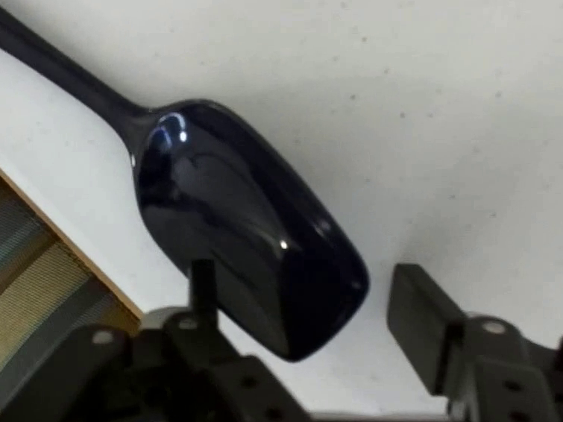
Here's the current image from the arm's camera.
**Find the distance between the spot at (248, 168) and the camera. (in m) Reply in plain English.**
Seen from the camera, the spot at (248, 168) lies at a depth of 0.145 m.

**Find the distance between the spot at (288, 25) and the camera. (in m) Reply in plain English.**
Seen from the camera, the spot at (288, 25) lies at a depth of 0.170 m.

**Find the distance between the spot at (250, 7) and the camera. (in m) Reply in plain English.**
Seen from the camera, the spot at (250, 7) lies at a depth of 0.170 m.

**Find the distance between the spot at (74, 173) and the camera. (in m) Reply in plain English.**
Seen from the camera, the spot at (74, 173) lies at a depth of 0.186 m.

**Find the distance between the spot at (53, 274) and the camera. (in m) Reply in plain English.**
Seen from the camera, the spot at (53, 274) lies at a depth of 0.257 m.

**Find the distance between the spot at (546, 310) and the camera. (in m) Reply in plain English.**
Seen from the camera, the spot at (546, 310) lies at a depth of 0.174 m.

